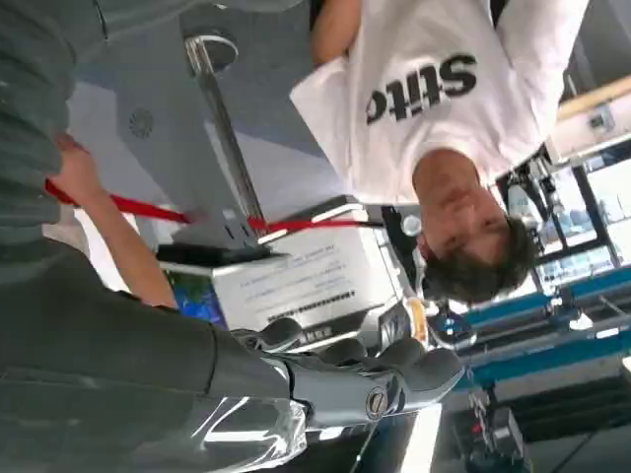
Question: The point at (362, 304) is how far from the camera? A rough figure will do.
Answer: ~755 cm

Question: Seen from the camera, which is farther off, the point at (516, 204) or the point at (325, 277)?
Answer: The point at (325, 277)

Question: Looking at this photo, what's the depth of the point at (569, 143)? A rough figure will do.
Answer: ~255 cm

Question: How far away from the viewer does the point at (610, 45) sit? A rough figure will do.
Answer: ~222 cm

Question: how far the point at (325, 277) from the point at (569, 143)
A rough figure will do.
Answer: ~547 cm

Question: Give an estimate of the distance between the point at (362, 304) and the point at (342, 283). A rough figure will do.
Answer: ~51 cm

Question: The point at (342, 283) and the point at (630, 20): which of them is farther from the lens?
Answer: The point at (342, 283)

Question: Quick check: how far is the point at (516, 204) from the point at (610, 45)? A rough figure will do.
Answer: ~199 cm

